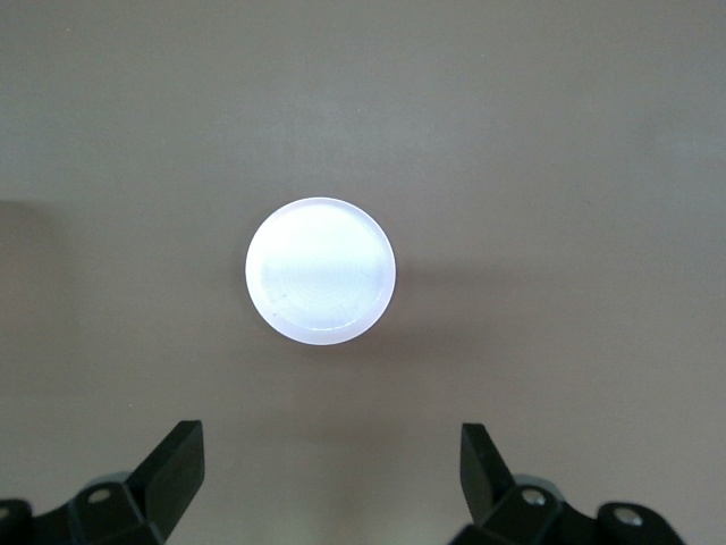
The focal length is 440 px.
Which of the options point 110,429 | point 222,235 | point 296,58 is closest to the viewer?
point 296,58

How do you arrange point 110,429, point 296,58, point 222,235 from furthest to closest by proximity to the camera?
point 110,429 > point 222,235 > point 296,58

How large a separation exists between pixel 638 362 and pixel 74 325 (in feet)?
2.458

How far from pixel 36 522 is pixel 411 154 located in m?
0.499

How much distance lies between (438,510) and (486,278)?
1.103 feet

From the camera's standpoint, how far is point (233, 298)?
56.6cm

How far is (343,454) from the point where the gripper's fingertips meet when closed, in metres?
0.478

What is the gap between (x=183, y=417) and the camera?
59.2 centimetres

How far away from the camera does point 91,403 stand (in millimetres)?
588

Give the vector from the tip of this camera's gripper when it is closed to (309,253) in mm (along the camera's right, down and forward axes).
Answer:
(-61, -86, 392)

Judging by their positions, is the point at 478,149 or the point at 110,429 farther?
the point at 110,429

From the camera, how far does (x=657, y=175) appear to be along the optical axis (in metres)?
0.544

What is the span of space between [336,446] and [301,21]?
0.542 meters

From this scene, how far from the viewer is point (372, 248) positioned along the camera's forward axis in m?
0.553

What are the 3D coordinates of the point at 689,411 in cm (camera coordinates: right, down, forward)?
(44.3, 18.8, 59.5)

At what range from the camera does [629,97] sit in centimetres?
52.8

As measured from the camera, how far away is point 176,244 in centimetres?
55.4

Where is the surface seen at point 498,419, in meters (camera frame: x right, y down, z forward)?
(0.180, 0.197, 0.595)

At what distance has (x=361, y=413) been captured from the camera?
593 mm

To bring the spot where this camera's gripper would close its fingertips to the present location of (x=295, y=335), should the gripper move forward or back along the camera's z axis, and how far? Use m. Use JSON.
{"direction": "forward", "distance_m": 0.398}

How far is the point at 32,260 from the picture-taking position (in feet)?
1.821

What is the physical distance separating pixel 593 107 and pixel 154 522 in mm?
596

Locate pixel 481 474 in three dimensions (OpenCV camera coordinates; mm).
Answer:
(32, 56, 122)

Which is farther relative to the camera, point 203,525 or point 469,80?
point 203,525

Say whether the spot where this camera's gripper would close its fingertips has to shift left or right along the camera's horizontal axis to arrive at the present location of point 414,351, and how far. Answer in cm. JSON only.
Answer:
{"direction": "right", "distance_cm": 7.5}

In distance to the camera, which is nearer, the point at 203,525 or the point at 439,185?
the point at 439,185

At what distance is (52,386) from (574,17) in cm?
80.9
